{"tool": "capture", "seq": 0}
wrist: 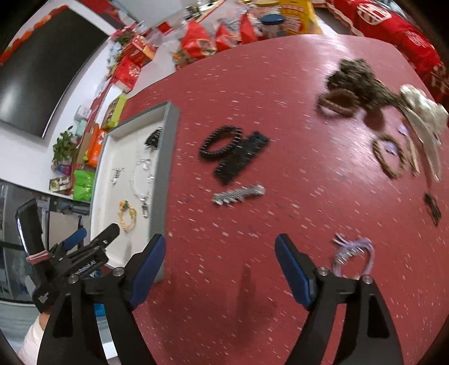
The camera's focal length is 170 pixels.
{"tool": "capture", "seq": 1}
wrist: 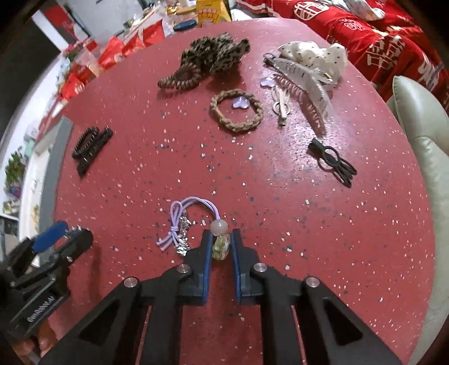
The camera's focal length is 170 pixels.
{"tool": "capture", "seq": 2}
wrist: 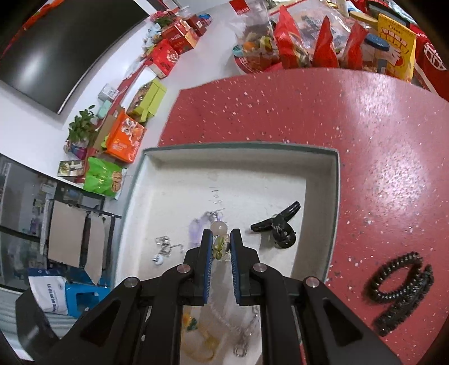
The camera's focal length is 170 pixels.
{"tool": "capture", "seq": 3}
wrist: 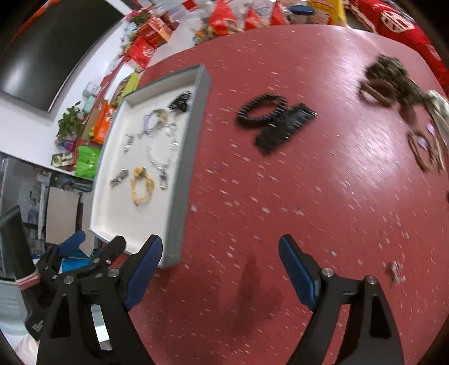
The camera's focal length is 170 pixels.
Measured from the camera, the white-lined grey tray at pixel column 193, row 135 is 0.212 m away.
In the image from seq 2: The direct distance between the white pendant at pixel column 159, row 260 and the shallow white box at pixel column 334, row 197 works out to 0.182 m.
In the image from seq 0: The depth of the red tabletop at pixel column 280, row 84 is 0.217 m.
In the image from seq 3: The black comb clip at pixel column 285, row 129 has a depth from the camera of 0.172 m.
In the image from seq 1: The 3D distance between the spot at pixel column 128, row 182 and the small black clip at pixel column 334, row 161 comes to 0.207 m.
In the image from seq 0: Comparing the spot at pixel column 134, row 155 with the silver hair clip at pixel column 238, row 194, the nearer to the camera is the silver hair clip at pixel column 238, row 194.
